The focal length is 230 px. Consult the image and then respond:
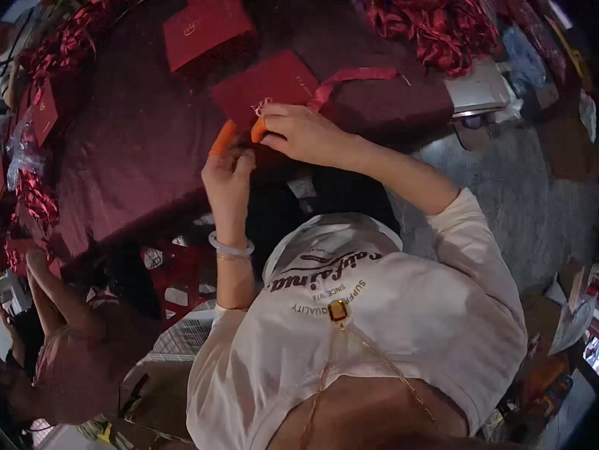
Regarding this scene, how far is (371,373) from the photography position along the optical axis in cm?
15.5

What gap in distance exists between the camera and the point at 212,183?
0.265 metres

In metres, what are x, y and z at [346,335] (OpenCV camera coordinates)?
(0.047, 0.107, 0.202)

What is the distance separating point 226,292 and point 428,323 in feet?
0.924

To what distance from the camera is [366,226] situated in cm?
45.4

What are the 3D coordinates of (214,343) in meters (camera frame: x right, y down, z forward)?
(-0.117, 0.165, 0.274)

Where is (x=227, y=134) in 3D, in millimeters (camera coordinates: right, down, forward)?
(-95, -123, 282)

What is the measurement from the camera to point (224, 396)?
16.9 centimetres

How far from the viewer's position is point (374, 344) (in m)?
0.182

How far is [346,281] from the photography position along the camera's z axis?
9.78 inches

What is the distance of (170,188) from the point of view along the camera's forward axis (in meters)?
0.343

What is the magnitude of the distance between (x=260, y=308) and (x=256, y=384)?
9.1cm

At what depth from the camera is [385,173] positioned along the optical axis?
28.3 centimetres

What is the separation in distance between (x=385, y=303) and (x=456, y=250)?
0.120 metres

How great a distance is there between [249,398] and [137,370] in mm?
732

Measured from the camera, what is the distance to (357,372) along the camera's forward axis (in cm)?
16.1
